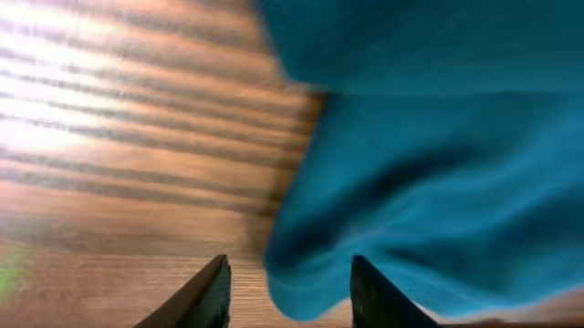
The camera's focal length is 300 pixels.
From where this photo was taken, how far away is the surface at <416, 36> in mm? Roughly is fine. Leave out the unit.
Answer: 67
distance from camera to the surface at <281, 300> in mm? Roughly is fine. Leave out the unit.
Answer: 127
Camera-to-surface at <570, 164> range in mm? Roughly is fine. Leave out the unit.
Answer: 103
In this picture, how far from the camera is the surface at <236, 193> in mm? Roughly is fine. Leave out the unit.
Answer: 97
Estimate the camera's range to the surface at <279, 93>. (in mm) Roughly is fine. Leave out the unit.
Answer: 76
Range to the surface at <133, 89> in mm? Roughly is fine. Leave out the unit.
Answer: 70
